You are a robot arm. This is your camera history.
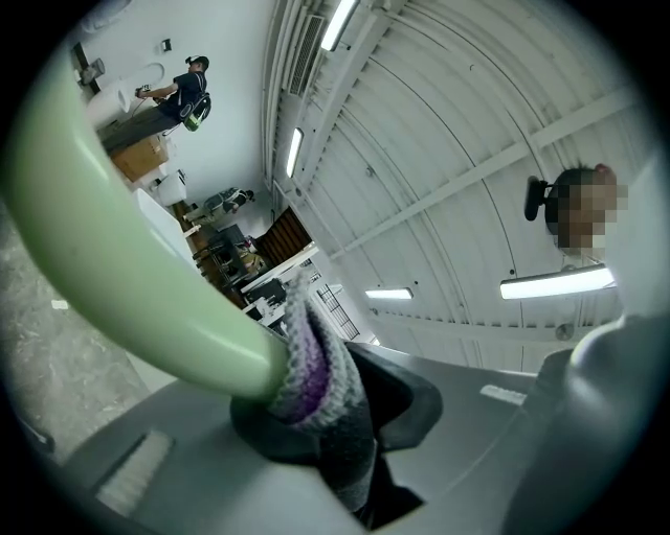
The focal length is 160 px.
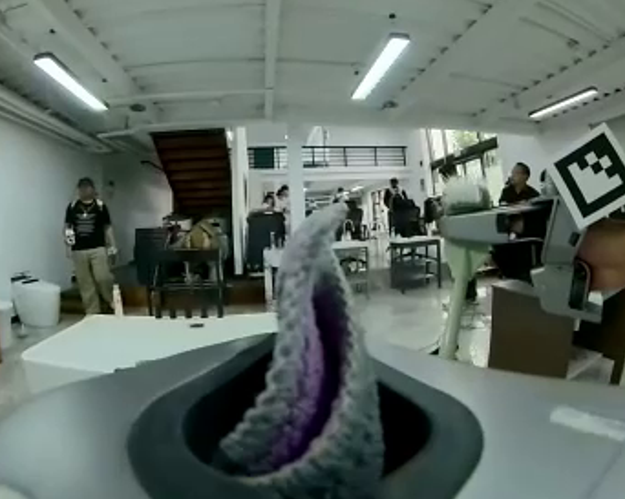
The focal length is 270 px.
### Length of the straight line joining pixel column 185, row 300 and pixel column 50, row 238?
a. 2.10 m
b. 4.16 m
a

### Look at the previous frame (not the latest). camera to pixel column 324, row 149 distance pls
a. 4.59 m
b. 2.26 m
b

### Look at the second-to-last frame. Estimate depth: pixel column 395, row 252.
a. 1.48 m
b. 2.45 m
b

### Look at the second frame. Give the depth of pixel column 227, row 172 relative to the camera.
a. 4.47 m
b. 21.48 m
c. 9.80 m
a

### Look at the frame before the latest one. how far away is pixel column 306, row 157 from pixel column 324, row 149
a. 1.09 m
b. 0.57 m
b

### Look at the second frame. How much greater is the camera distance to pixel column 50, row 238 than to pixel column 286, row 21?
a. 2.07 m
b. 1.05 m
b

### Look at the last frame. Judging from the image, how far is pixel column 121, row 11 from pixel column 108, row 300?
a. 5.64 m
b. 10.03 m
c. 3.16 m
c

